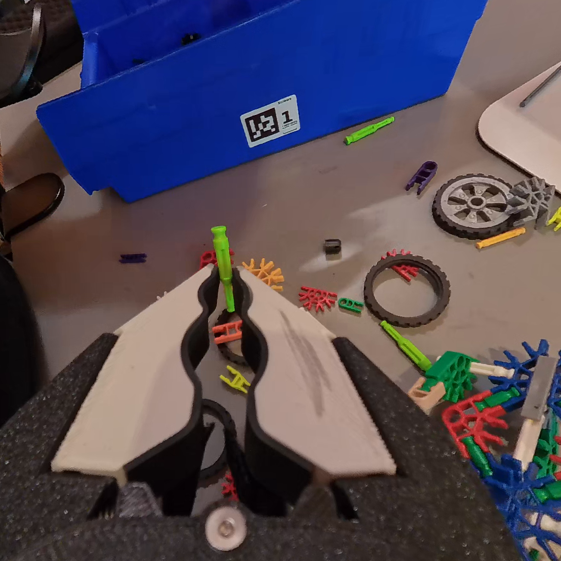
- How far does the camera sit from the spot at <385, 489>?
- Its depth is about 6.2cm.
- Is the spot at <366, 426> located more distant from the camera compared to the spot at <338, 176>? Answer yes or no.
- No
- Check which of the spot at <159, 423> and the spot at <309, 146> is farther from the camera.
- It's the spot at <309, 146>.
- Can you see whether the spot at <41, 404> or the spot at <405, 263> is farther from the camera?
- The more distant is the spot at <405, 263>.
